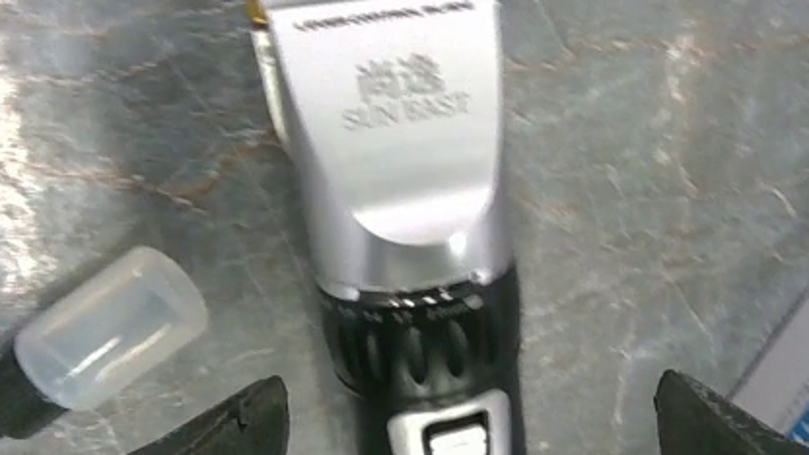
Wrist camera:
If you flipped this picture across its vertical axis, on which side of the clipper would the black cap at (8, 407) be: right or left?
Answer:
right
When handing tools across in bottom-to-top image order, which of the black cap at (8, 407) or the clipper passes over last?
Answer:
the clipper
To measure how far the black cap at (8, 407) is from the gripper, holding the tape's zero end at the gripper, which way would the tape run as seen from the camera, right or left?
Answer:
left
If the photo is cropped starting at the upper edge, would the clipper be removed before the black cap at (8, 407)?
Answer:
yes
